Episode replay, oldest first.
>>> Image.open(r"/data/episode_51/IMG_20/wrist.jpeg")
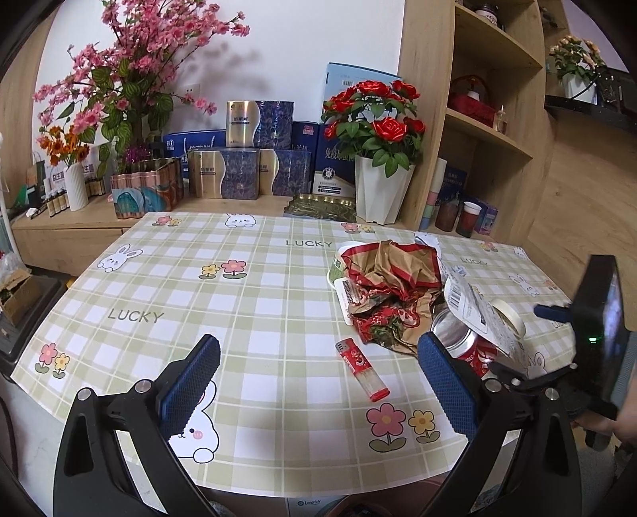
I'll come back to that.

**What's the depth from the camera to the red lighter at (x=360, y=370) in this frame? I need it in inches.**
9.6 in

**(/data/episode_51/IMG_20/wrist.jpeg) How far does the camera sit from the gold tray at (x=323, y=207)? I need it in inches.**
29.6 in

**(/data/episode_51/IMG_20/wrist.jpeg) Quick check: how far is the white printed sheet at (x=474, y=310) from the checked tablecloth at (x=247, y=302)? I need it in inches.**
11.0 in

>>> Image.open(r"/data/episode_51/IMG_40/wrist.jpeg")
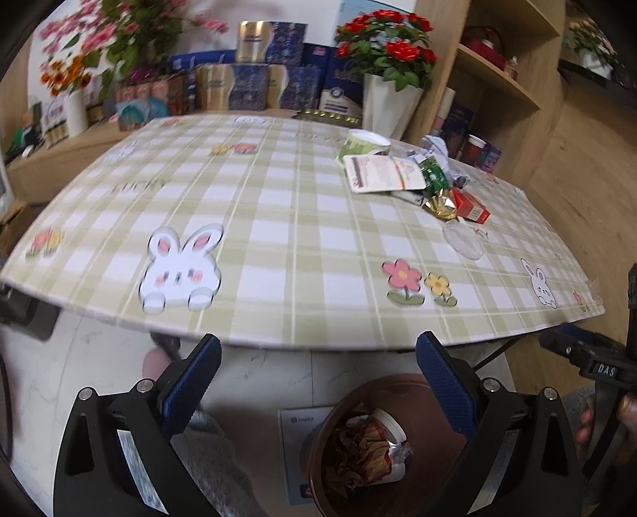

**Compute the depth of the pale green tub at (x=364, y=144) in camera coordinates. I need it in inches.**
12.9 in

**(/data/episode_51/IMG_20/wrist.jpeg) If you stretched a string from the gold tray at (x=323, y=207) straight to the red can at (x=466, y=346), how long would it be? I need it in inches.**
24.7 in

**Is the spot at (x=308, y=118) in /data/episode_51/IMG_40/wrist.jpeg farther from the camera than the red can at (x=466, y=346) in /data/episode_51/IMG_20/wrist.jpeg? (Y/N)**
Y

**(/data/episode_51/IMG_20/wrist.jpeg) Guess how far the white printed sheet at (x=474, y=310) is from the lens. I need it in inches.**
8.2 in

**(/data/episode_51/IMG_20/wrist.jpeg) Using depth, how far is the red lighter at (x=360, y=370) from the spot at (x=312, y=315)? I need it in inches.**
4.1 in

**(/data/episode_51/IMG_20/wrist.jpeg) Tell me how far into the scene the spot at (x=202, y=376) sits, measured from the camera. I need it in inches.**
3.4 in

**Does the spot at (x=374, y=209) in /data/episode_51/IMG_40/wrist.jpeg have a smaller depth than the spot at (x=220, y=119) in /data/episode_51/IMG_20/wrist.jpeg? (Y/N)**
Y

